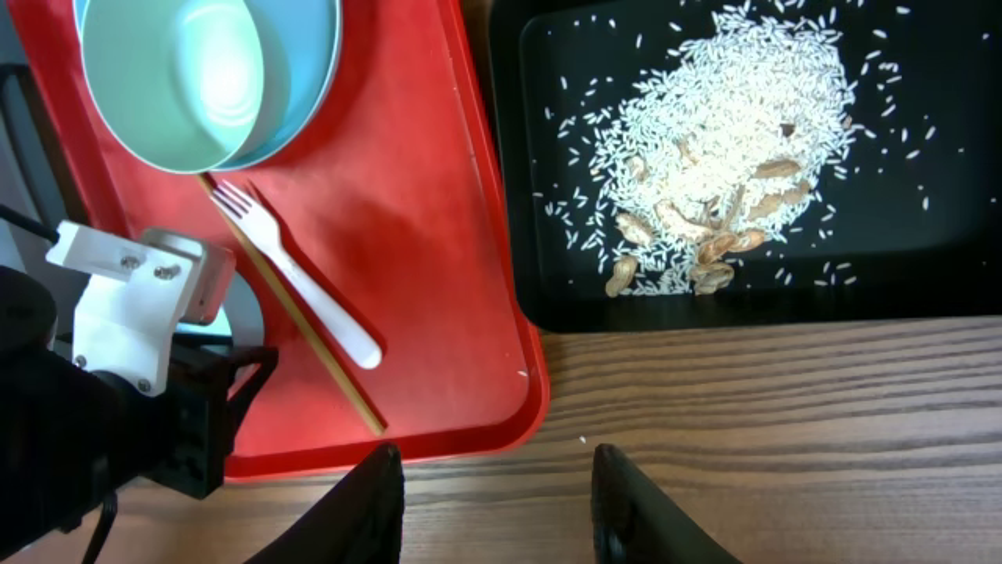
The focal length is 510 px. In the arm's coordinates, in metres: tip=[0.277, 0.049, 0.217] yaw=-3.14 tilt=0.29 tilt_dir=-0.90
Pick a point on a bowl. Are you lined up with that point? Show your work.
Bowl: pixel (173, 49)
Spot straight below the gripper: (564, 266)
Offset right in the image ≈ -0.259 m
Offset up in the image ≈ 0.134 m
Image right, in the arm's axes = (cos(yaw), sin(yaw)) = (cos(-3.14), sin(-3.14)) = (-1.000, -0.002)
Image up, in the arm's axes = (-sin(yaw), cos(yaw)) = (0.002, -1.000)
Move = offset right * image right + offset up * image up = -0.259 * (-1.000, -0.002) + 0.134 * (0.002, -1.000) = (0.259, -0.133) m
New position = tip + move = (0.277, 0.049) + (0.259, -0.133) = (0.536, -0.084) m
Distance to move = sqrt(0.259^2 + (-0.133)^2) = 0.291 m
Lined up (within 0.02 m)? 0.291 >= 0.02, so no
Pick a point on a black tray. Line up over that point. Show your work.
Black tray: pixel (924, 256)
Spot straight below the gripper: (564, 266)
Offset right in the image ≈ 0.191 m
Offset up in the image ≈ 0.014 m
Image right, in the arm's axes = (cos(yaw), sin(yaw)) = (cos(-3.14), sin(-3.14)) = (-1.000, -0.002)
Image up, in the arm's axes = (-sin(yaw), cos(yaw)) = (0.002, -1.000)
Move = offset right * image right + offset up * image up = 0.191 * (-1.000, -0.002) + 0.014 * (0.002, -1.000) = (-0.191, -0.014) m
New position = tip + move = (0.277, 0.049) + (-0.191, -0.014) = (0.086, 0.035) m
Distance to move = sqrt((-0.191)^2 + (-0.014)^2) = 0.192 m
Already lined up (within 0.02 m)? 0.192 >= 0.02, so no
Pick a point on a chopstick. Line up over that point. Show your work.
Chopstick: pixel (335, 370)
Spot straight below the gripper: (564, 266)
Offset right in the image ≈ -0.157 m
Offset up in the image ≈ -0.081 m
Image right, in the arm's axes = (cos(yaw), sin(yaw)) = (cos(-3.14), sin(-3.14)) = (-1.000, -0.002)
Image up, in the arm's axes = (-sin(yaw), cos(yaw)) = (0.002, -1.000)
Move = offset right * image right + offset up * image up = -0.157 * (-1.000, -0.002) + (-0.081) * (0.002, -1.000) = (0.157, 0.081) m
New position = tip + move = (0.277, 0.049) + (0.157, 0.081) = (0.434, 0.130) m
Distance to move = sqrt(0.157^2 + 0.081^2) = 0.177 m
Already lined up (within 0.02 m)? 0.177 >= 0.02, so no
